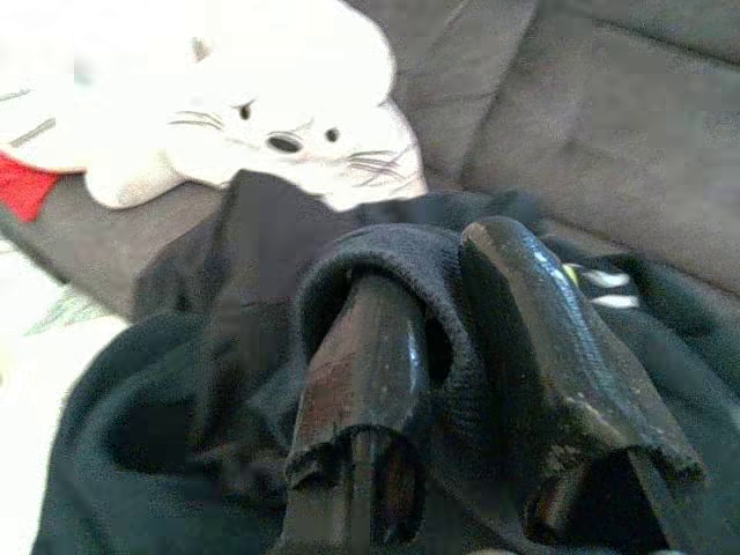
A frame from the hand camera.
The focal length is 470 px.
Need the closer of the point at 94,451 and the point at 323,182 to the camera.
point at 94,451
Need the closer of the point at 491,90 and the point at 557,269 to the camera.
point at 557,269
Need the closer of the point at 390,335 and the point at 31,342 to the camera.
point at 390,335
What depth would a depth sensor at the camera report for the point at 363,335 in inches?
2.6
